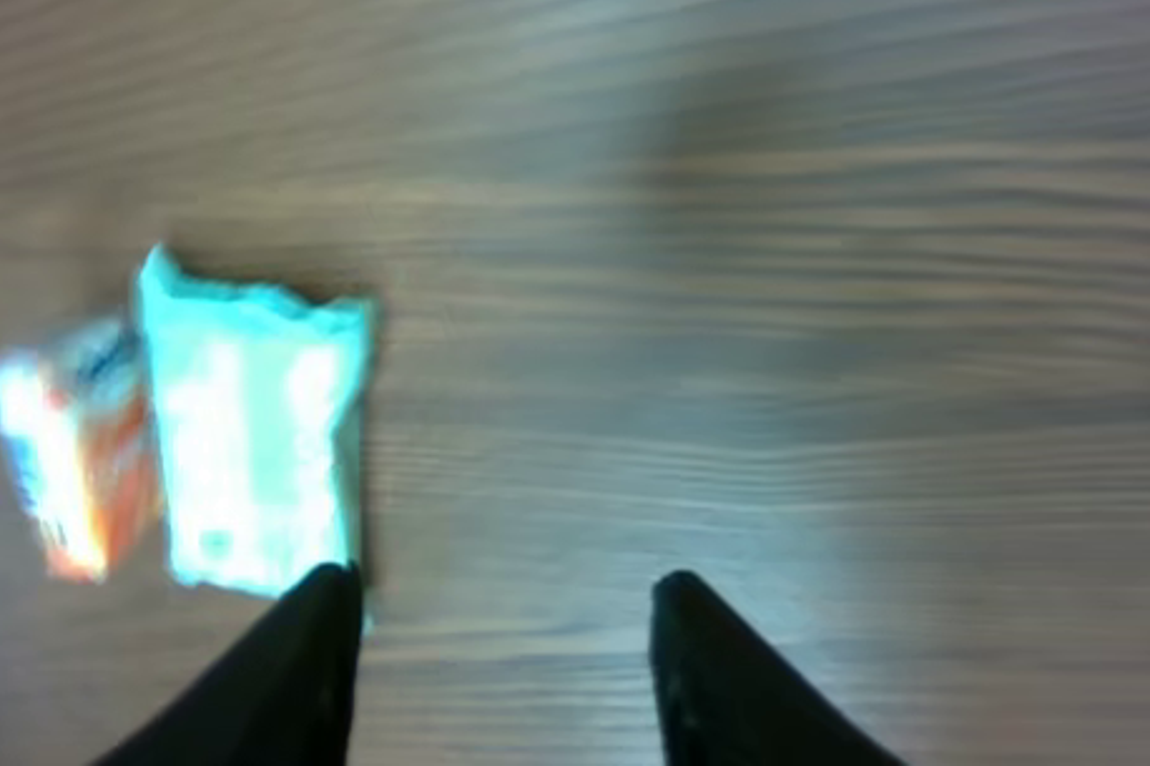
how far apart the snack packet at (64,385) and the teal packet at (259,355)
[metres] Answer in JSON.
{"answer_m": 0.06}
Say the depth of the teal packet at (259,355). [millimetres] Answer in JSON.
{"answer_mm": 250}
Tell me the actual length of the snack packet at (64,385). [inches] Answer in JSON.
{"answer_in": 3}
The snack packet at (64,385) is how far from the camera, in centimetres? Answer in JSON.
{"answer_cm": 24}
